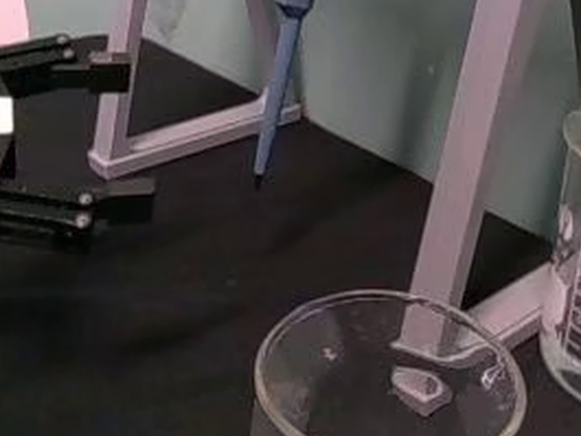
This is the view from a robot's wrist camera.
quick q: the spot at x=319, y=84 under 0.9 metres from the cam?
Yes.

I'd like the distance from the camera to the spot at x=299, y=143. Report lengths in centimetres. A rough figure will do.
About 63 centimetres.

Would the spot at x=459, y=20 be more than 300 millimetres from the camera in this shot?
Yes.

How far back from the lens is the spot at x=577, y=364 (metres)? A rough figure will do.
About 0.38 metres.

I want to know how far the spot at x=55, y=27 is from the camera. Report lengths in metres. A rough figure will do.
About 1.03 metres.

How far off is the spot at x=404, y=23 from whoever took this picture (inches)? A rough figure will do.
About 22 inches.

